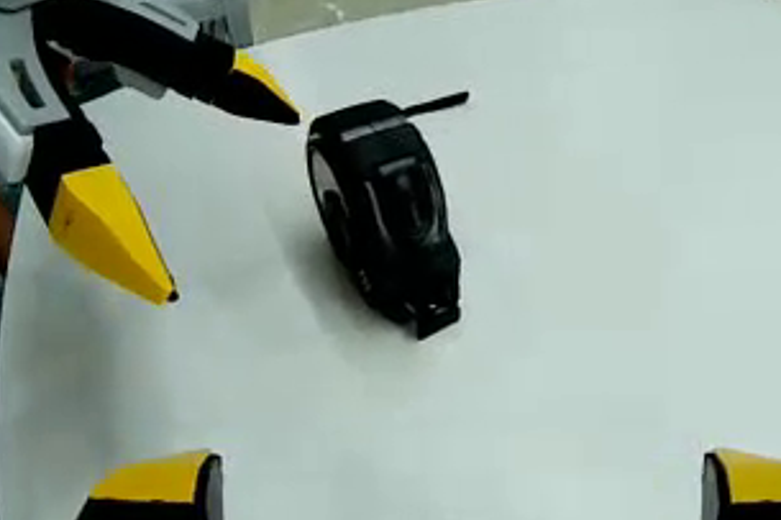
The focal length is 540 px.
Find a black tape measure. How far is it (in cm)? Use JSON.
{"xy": [375, 185], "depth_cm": 22.3}
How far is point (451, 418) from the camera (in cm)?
21.0
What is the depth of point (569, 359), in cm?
23.5
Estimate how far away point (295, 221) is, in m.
0.309
